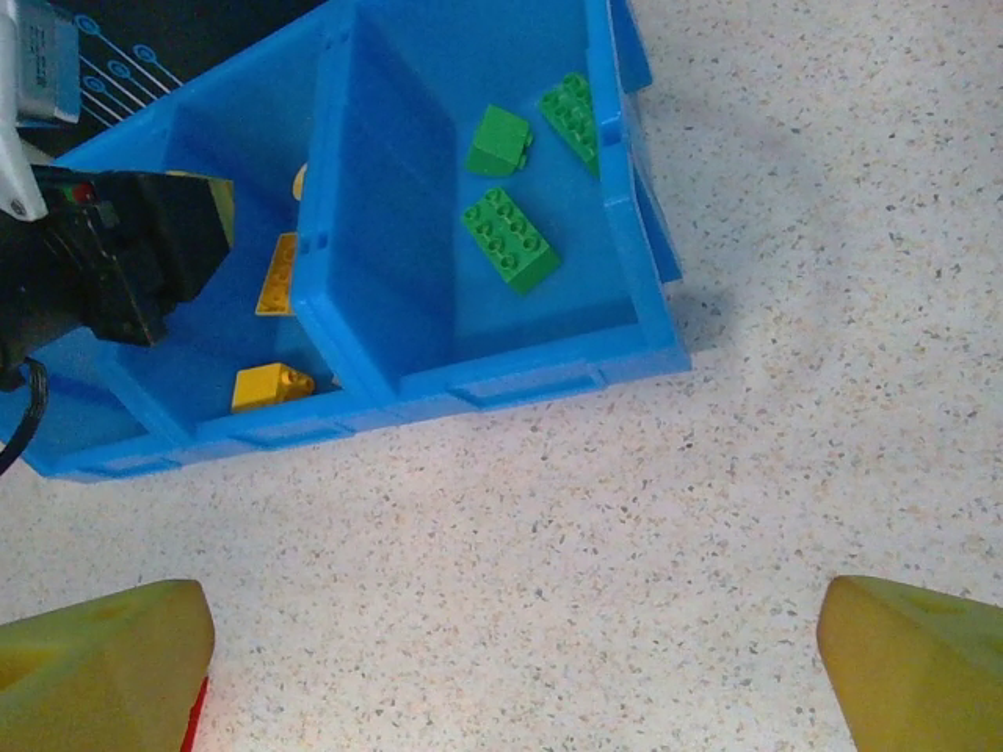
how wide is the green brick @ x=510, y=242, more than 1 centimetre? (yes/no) yes
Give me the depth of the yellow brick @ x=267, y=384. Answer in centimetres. Roughly 38.9 centimetres from the viewpoint.
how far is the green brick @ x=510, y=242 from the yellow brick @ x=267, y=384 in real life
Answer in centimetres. 17.8 centimetres or so.
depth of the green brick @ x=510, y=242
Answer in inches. Maybe 13.8 inches.
